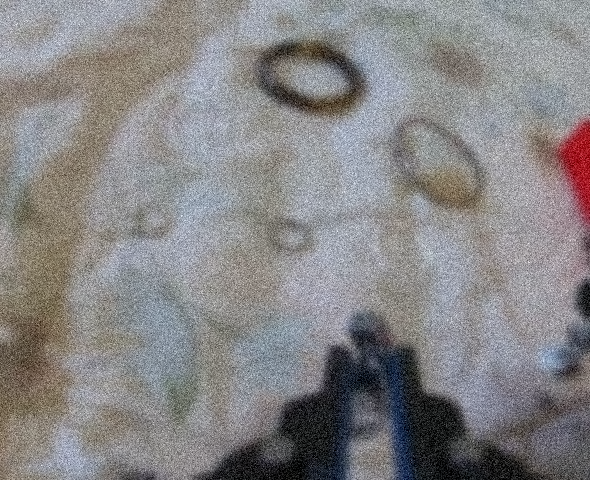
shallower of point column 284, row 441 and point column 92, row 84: point column 284, row 441
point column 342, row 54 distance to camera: 344 mm
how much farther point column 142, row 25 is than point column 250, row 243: 62 mm
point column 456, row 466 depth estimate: 71 mm
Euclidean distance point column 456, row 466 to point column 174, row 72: 298 mm
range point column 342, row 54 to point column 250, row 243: 192 mm
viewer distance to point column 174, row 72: 300 mm
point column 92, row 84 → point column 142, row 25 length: 69 mm
